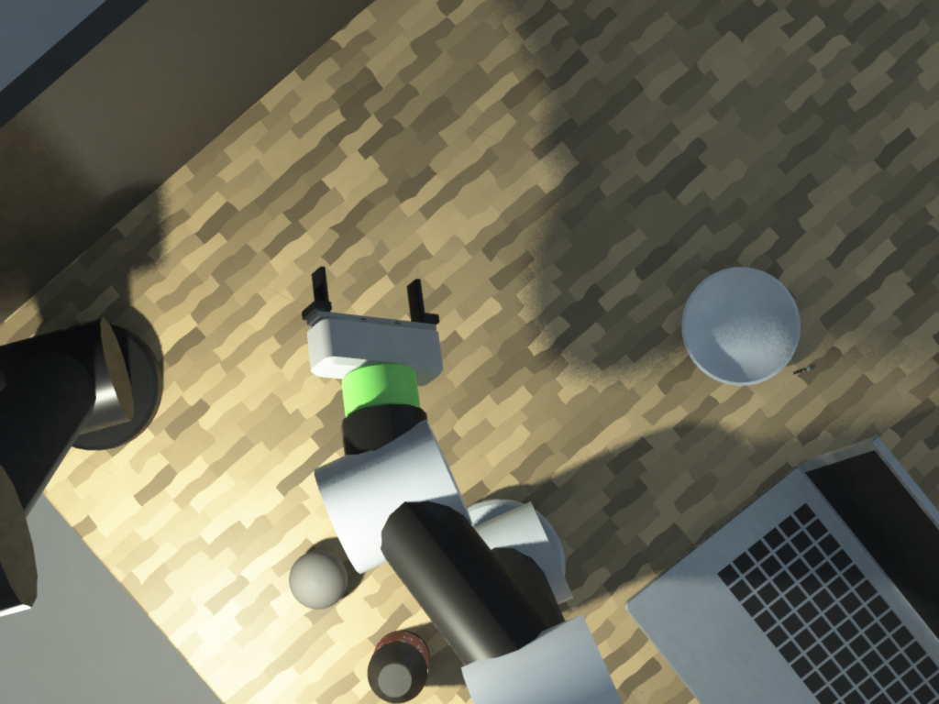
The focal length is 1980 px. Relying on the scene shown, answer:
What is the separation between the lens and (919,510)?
1.747 metres

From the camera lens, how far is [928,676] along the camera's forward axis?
1.923 meters

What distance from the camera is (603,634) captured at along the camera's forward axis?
1.939 metres

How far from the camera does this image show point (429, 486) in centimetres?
163.8

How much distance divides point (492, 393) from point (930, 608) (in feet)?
1.530

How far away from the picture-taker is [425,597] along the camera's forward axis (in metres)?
1.610

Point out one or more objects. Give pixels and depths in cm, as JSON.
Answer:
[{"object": "bottle", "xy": [399, 666], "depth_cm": 178.2}, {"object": "laptop", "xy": [809, 591], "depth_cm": 192.6}]

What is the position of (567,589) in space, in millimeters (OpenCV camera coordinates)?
(89, 217, 1802)

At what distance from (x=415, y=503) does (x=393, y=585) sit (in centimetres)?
32.3

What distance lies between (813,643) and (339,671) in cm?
46.3

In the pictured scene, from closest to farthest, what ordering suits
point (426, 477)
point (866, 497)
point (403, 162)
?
point (426, 477), point (866, 497), point (403, 162)

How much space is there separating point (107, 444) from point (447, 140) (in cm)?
44.5

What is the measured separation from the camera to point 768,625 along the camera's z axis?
1925 millimetres

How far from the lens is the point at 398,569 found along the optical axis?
163.5 cm

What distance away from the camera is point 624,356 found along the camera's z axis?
194.7cm

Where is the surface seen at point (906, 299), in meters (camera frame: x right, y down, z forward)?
(0.430, -0.052, 1.947)

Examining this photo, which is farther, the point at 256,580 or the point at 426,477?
the point at 256,580

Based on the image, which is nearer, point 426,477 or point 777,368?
point 426,477
